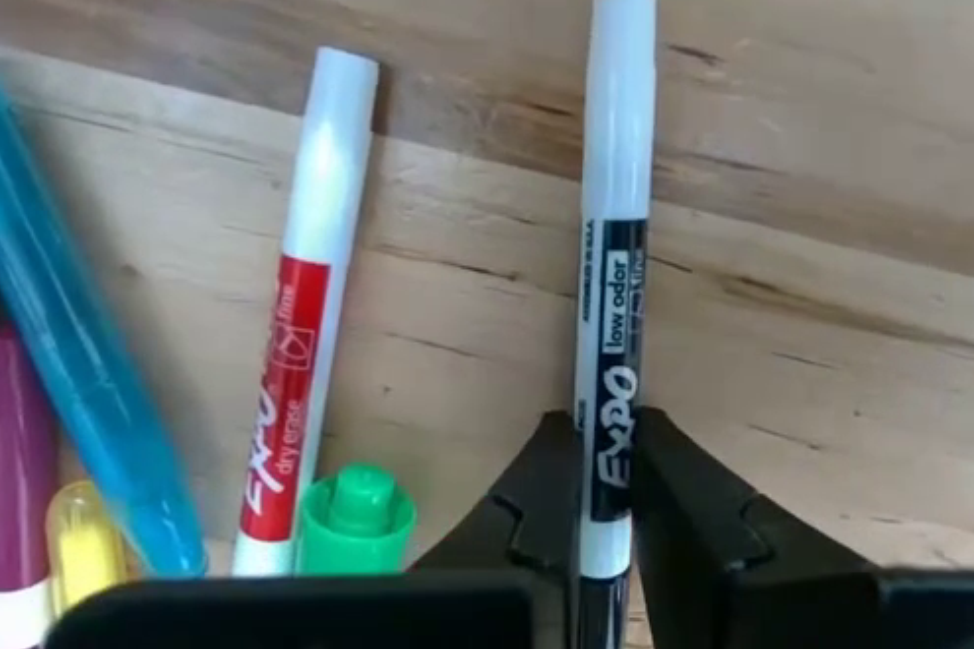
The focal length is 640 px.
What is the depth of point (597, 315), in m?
0.086
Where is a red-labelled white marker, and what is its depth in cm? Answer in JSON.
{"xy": [331, 160], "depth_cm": 7.7}
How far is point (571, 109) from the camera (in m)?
0.082
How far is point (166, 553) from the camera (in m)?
0.097
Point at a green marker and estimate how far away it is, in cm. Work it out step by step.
Pixel: (359, 516)
Edge pixels: (302, 517), (414, 526)
Size in the image = sqrt((414 - 302)^2 + (526 - 517)^2) = 112 px
Actual size ≈ 1.6 cm
Depth = focal length * actual size / size in the image = 640 * 1.6 / 112 = 9.1 cm
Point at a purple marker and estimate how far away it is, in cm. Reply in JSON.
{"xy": [8, 435], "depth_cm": 9.4}
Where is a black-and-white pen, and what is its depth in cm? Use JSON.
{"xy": [624, 6], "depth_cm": 8.0}
